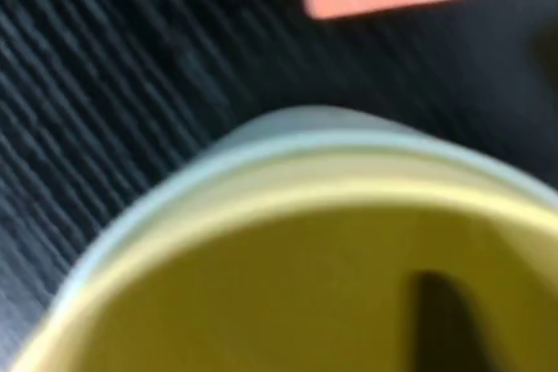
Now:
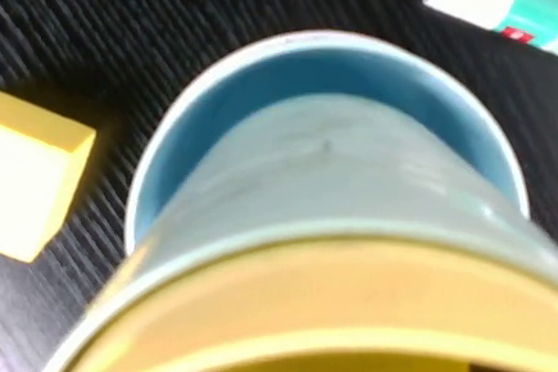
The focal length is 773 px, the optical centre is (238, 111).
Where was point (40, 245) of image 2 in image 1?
out of view
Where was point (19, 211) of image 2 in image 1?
out of view
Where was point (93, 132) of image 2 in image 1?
out of view
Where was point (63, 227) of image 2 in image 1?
out of view
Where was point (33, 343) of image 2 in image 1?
out of view
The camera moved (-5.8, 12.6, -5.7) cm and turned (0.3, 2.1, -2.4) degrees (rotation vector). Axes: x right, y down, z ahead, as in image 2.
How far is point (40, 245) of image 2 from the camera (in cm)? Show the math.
Match in image 1: out of view, so can't triangulate
Estimated depth ≈ 23.4 cm
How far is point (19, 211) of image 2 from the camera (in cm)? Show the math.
Match in image 1: out of view, so can't triangulate
Estimated depth ≈ 22.8 cm
